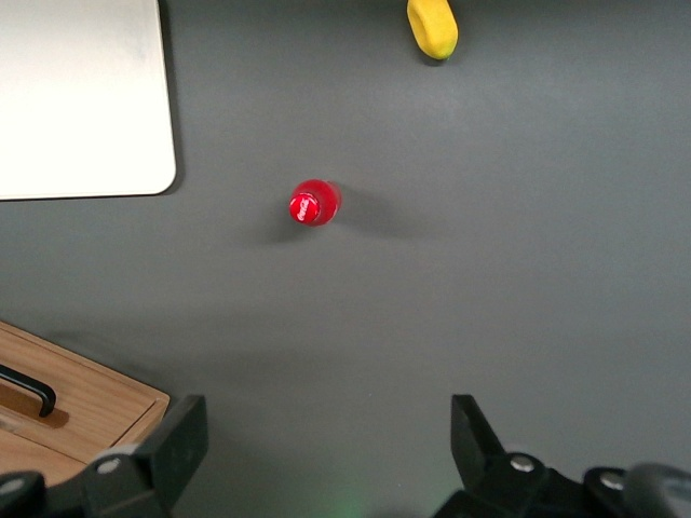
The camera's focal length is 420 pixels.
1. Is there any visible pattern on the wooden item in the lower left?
Yes, it shows a natural light-brown wood grain.
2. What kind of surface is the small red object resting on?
It is on a smooth, plain gray surface.
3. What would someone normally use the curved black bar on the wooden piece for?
It is a handle for gripping and pulling something open.
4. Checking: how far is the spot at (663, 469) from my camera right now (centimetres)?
It's about 11.9 cm away.
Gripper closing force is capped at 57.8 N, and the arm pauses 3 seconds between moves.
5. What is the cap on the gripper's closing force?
57.8 N
